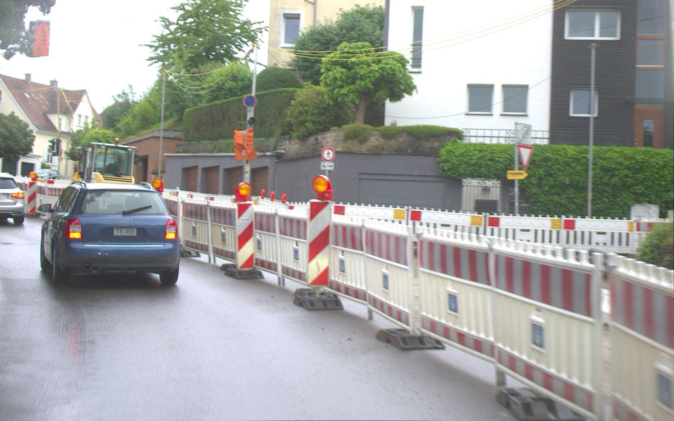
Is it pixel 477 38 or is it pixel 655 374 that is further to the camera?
pixel 477 38

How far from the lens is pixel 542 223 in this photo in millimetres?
33493

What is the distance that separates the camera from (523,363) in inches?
330

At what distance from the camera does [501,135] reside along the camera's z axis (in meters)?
38.7

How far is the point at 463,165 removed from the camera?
1397 inches

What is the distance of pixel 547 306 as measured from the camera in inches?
307

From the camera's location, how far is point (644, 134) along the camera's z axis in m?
37.7

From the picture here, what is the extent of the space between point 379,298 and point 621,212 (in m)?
23.2

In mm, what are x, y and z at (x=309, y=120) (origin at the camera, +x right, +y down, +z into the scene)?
(-832, -2776, 39190)

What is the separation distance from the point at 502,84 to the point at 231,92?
1653cm

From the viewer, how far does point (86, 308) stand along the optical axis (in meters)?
15.7

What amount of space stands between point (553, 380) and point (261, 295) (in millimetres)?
8324

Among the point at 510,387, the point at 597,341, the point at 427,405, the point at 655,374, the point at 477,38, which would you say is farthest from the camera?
the point at 477,38

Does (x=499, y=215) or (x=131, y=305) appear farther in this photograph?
(x=499, y=215)

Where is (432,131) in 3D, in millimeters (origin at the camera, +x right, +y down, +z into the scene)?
(2938, -2244, 36251)

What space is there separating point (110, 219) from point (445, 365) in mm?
6887

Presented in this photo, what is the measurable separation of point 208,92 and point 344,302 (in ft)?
153

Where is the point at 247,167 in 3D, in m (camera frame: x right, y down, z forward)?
(-3.28, -1.45, 45.26)

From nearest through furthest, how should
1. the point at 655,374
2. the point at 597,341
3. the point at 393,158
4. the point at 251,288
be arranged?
the point at 655,374 → the point at 597,341 → the point at 251,288 → the point at 393,158

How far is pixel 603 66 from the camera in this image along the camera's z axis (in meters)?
34.3

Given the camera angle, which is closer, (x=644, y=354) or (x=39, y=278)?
(x=644, y=354)

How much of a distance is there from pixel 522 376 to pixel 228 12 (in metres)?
68.7

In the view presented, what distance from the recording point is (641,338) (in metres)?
6.47
